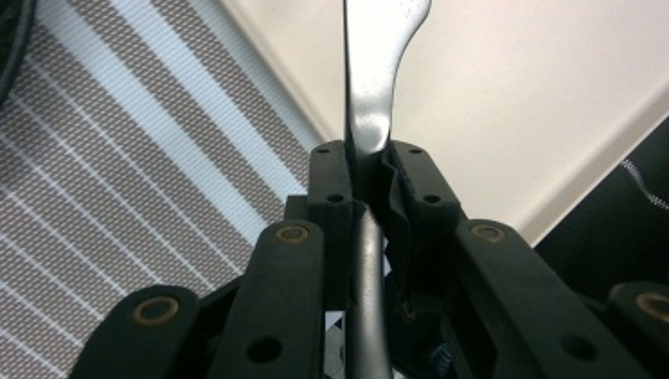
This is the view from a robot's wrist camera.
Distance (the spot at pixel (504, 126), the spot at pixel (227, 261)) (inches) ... 6.0
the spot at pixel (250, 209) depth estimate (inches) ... 6.7
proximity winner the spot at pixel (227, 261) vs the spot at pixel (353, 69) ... spot at pixel (353, 69)
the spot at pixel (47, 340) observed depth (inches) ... 6.0
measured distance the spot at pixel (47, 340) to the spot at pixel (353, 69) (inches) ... 6.2
